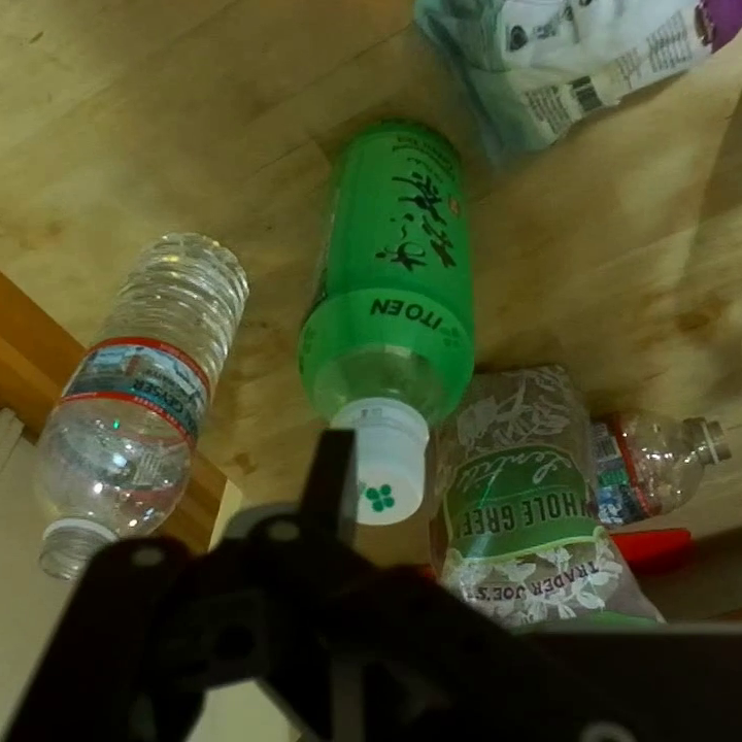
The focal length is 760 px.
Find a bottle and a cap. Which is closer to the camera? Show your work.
Bottle: pixel (398, 247), depth ≈ 27.6 cm
Cap: pixel (393, 464), depth ≈ 22.3 cm
Depths: 22.3 < 27.6
Answer: cap
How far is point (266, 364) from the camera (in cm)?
47.6
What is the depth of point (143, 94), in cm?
36.2
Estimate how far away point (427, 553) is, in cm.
59.9
